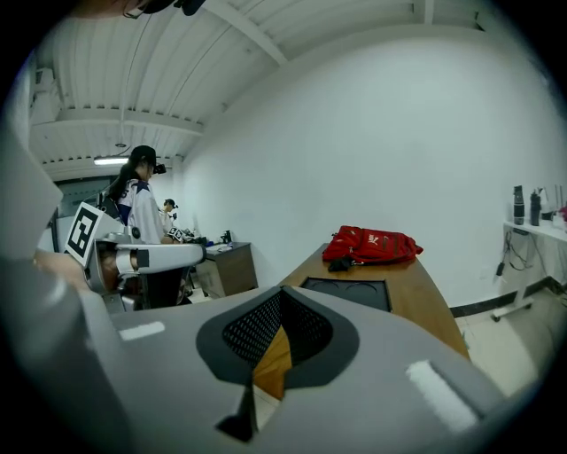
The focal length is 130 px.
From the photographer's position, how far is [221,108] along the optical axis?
1594 mm

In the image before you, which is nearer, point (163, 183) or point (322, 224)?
point (322, 224)

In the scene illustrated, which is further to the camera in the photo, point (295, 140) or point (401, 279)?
point (295, 140)

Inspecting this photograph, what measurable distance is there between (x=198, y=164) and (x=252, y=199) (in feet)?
5.36

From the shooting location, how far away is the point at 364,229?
0.75 metres

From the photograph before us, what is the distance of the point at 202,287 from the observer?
1736 millimetres

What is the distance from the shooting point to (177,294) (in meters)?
0.15

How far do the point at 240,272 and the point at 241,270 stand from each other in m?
0.02

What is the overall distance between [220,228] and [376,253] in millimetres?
1998

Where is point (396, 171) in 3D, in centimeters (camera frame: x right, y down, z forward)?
(75.9, -36.1, 71.7)

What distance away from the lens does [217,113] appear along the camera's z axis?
1.67 metres

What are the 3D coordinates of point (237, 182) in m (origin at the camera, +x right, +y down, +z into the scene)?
(-0.574, -0.527, 1.567)

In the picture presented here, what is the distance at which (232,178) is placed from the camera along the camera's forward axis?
1.61 metres

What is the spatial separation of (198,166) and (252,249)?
1914mm

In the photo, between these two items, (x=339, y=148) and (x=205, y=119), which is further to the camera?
(x=205, y=119)

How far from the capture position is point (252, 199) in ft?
4.83

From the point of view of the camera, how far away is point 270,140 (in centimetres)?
121.3

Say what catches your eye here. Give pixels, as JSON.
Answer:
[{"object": "bystander", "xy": [141, 213]}]
